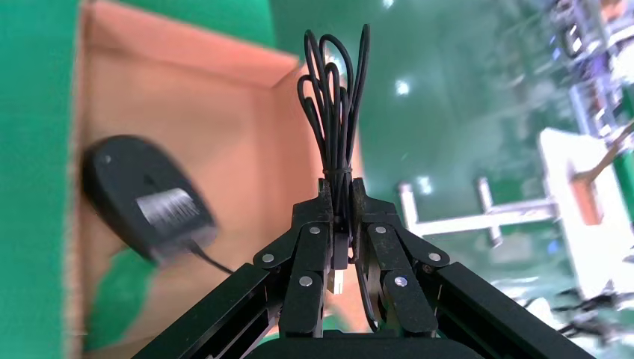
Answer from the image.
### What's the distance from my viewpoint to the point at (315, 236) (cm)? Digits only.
11.0

